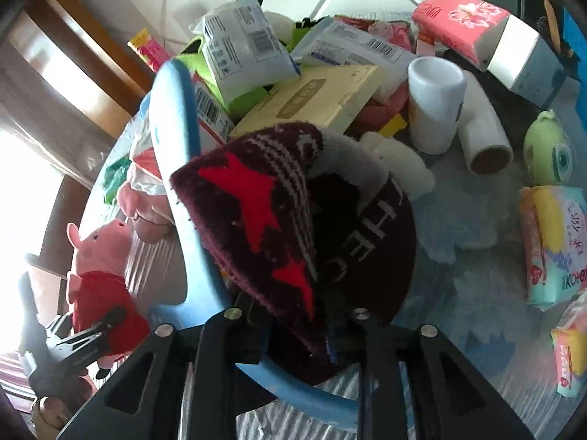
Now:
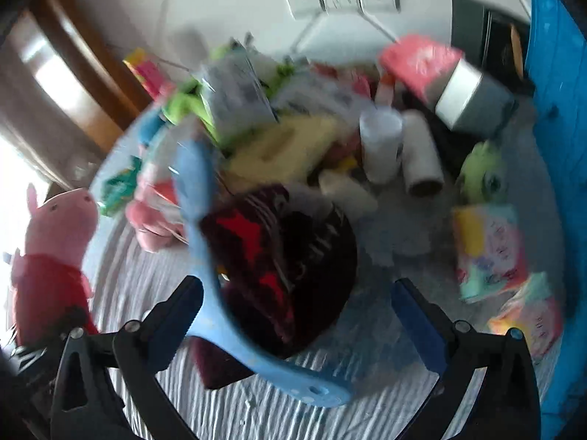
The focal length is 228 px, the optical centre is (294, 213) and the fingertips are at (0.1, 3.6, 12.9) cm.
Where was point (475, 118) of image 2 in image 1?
[533, 81]
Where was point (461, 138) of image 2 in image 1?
[512, 107]
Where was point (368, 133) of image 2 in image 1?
[421, 84]
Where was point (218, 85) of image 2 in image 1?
[221, 35]
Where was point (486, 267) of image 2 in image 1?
[566, 262]
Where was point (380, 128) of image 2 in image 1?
[437, 76]
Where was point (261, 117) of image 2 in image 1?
[278, 70]
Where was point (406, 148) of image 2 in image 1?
[464, 110]
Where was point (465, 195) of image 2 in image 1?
[533, 173]
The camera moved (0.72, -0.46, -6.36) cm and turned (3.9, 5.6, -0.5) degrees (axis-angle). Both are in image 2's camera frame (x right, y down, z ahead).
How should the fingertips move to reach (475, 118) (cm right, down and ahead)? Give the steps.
Match in image 1: (533, 81)
Lens distortion: too large to triangulate
Estimated depth ≈ 17.3 cm
Right of the camera ≈ 19.9 cm
Down from the camera ≈ -10.5 cm
Offset = (right, down, depth) − fingertips = (19.9, -10.5, 17.3) − (0.1, 3.6, 12.9) = (19.8, -14.1, 4.4) cm
Would closing now pinch that exact spot? no
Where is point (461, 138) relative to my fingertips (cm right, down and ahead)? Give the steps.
Match in image 1: (512, 107)
Lens distortion: too large to triangulate
Estimated depth ≈ 20.6 cm
Right of the camera ≈ 19.8 cm
Down from the camera ≈ -9.0 cm
Offset = (right, down, depth) − fingertips = (19.8, -9.0, 20.6) − (0.1, 3.6, 12.9) = (19.7, -12.6, 7.7) cm
Would closing now pinch that exact spot? no
